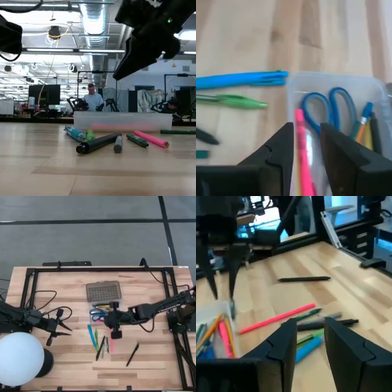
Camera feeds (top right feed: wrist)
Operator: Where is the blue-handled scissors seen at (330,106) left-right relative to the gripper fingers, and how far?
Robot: right by 42 mm
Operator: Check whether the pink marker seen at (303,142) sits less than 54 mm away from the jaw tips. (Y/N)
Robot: N
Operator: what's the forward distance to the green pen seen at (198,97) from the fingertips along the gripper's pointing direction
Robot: 91 mm
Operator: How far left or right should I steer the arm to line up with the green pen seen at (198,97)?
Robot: left by 115 mm
